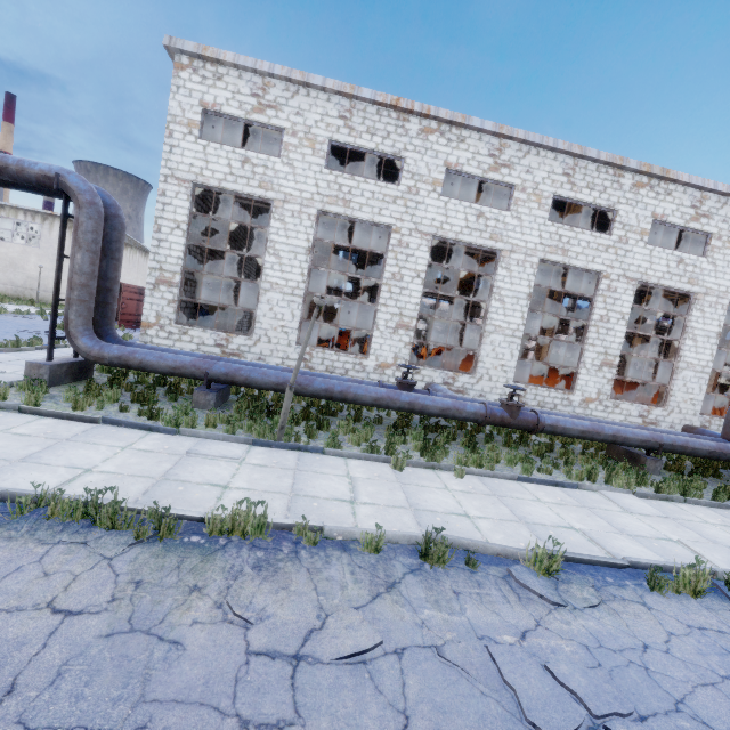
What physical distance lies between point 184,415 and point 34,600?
4.96 metres

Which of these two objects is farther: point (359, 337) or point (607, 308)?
point (359, 337)

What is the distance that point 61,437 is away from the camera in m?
6.39

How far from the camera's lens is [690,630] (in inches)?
168

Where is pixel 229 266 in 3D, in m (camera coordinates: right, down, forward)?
(-8.29, -6.05, 22.38)

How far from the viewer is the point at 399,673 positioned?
3.05 meters

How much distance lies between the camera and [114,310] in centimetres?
1029

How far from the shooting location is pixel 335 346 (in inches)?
1008

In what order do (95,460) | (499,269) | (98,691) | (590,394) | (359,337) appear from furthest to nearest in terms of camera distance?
(359,337)
(590,394)
(499,269)
(95,460)
(98,691)

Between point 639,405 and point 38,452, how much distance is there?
19923 millimetres

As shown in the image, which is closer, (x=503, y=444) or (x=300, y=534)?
(x=300, y=534)

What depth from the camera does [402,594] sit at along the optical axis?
4.00m

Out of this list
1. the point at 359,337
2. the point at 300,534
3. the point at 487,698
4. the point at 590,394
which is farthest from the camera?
the point at 359,337

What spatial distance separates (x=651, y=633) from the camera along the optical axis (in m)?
4.10

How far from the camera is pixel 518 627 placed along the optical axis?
150 inches

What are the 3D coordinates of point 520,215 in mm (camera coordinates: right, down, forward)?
(6168, -5943, 14461)

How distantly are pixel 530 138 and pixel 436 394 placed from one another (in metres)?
10.7

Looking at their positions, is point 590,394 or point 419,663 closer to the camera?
point 419,663

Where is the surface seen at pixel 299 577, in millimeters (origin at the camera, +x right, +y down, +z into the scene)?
(-715, 2318, 3977)

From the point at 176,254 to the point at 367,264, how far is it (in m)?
20.1

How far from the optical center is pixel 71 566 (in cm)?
356

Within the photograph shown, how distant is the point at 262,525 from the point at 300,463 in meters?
2.49

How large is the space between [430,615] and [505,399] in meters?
8.12
